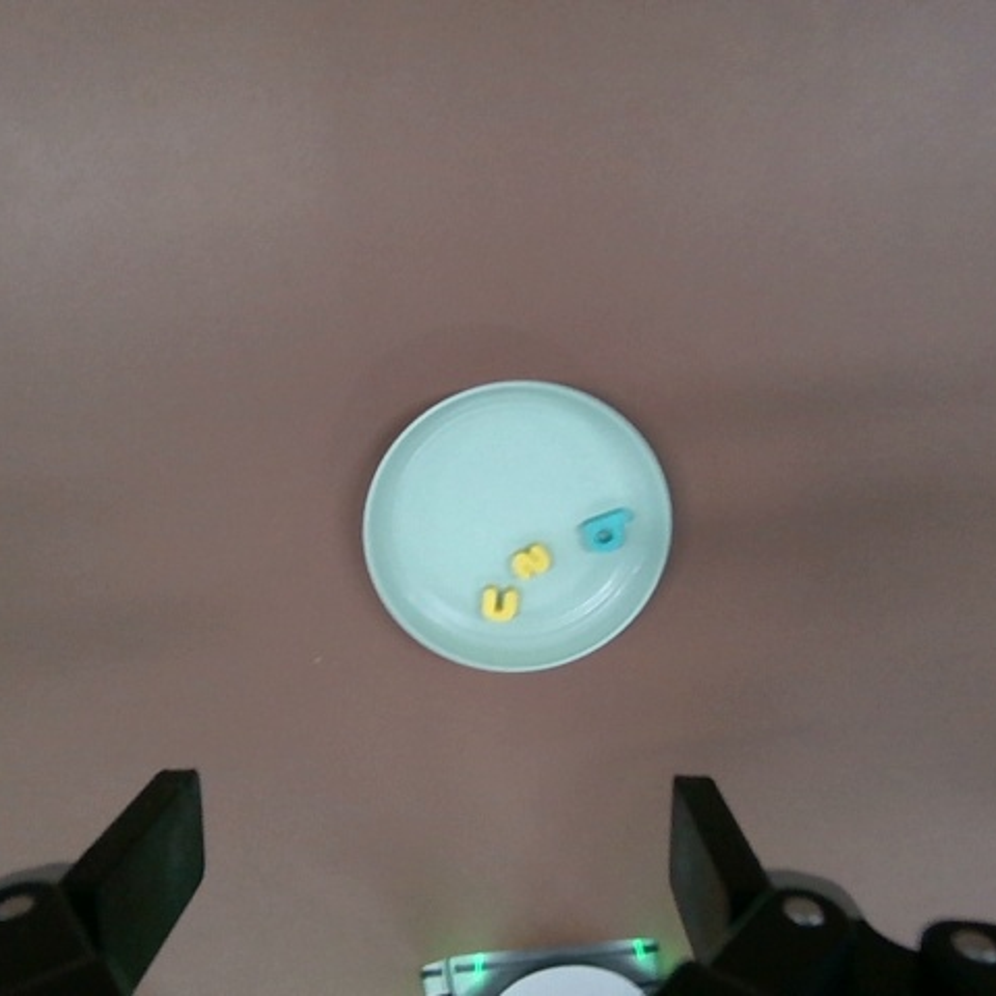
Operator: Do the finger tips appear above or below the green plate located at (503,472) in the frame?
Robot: below
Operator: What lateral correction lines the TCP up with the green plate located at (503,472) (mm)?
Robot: right 18 mm
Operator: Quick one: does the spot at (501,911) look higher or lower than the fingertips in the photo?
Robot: lower
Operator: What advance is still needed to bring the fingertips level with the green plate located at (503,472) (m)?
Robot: roughly 0.370 m
